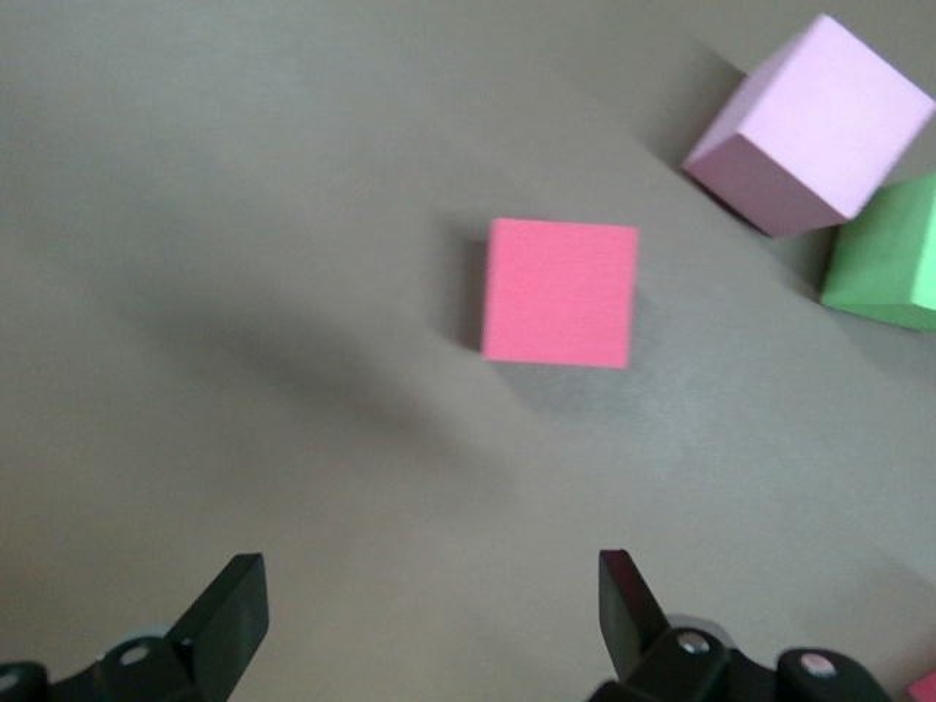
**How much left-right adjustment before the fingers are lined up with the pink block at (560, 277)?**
Right 4.9 cm.

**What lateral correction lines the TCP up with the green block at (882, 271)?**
Right 20.2 cm.

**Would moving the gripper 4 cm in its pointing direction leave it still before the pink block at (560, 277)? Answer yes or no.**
Yes.

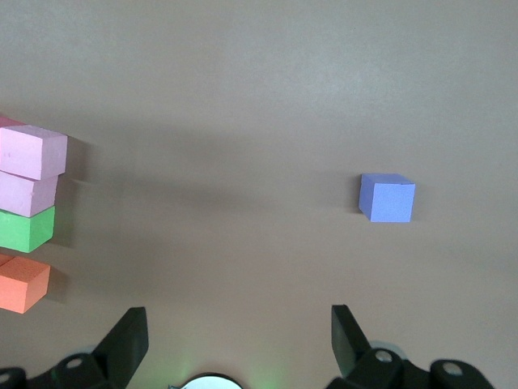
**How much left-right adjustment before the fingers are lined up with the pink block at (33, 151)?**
Left 31.0 cm.

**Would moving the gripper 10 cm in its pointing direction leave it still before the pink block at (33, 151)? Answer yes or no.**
Yes.

